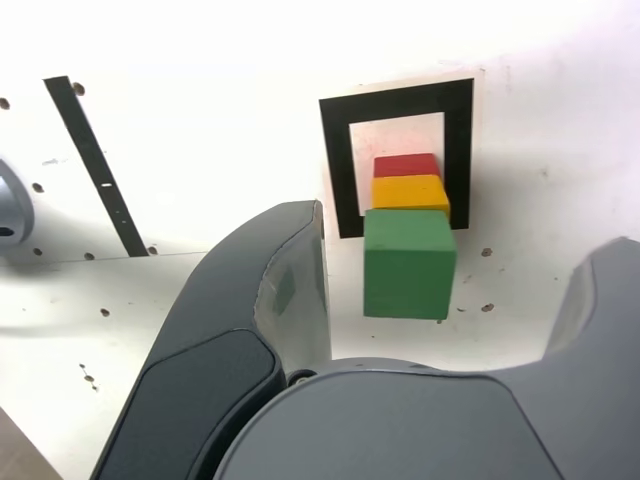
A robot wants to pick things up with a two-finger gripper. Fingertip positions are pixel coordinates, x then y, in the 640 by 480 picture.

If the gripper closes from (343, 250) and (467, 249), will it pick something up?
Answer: Yes

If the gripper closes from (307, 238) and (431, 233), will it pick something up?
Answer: No

